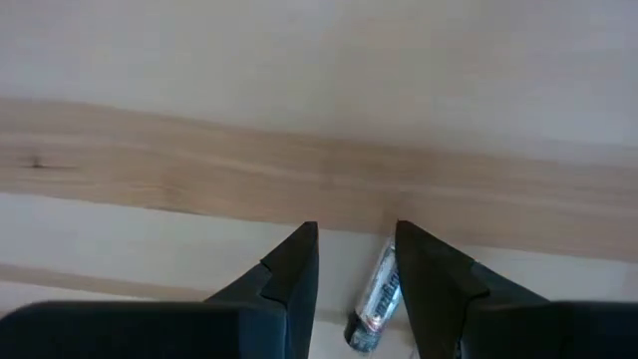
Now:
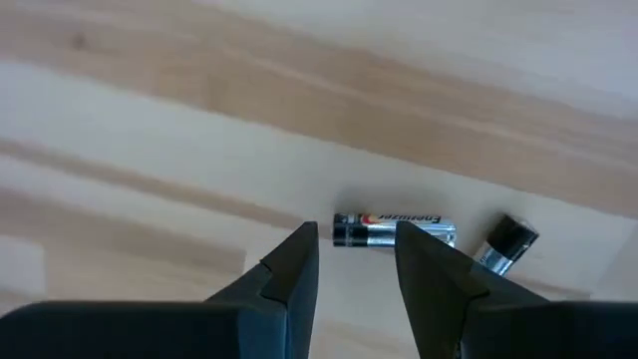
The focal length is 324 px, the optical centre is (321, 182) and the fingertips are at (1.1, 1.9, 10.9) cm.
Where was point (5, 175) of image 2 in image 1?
out of view
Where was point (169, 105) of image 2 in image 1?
[132, 210]
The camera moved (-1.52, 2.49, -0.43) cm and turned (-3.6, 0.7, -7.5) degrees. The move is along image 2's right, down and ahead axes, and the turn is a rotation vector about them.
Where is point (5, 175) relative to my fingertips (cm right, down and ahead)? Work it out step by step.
In image 1: out of view, so can't triangulate
Depth by eye: about 14.7 cm
Right of the camera: about -14.5 cm
Down from the camera: about -0.3 cm
Offset = (right, down, depth) - fingertips = (-14.5, -0.3, 14.7) - (1.1, 1.9, 10.9) = (-15.6, -2.2, 3.8) cm
Would closing now pinch that exact spot? no
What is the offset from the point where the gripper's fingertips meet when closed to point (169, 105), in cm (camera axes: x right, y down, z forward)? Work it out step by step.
In image 1: (132, 210)
Lens distortion: small
With the camera's turn undone = (132, 210) rotated by (3.6, -0.7, 7.5) degrees = (126, 164)
Shift in y = 164 - 105 = 59 px
Pixels from centre = 164 - 182 = -18 px
Depth = (focal length * move down - pixels from centre * move ahead) / shift = (324 * 2.49 - (-18) * (-0.43)) / 59 = (806.76 - 7.74) / 59 = 799.02 / 59 = 13.5 cm
Right of the camera = (x - centre x) * depth / focal length = (169 - 321) * 13.5 / 324 = -6.3 cm
Down from the camera = (y - centre y) * depth / focal length = (105 - 182) * 13.5 / 324 = -3.2 cm
Offset = (right, down, depth) - fingertips = (-6.3, -3.2, 13.5) - (1.1, 1.9, 10.9) = (-7.4, -5.1, 2.6) cm
Would closing now pinch that exact spot? no
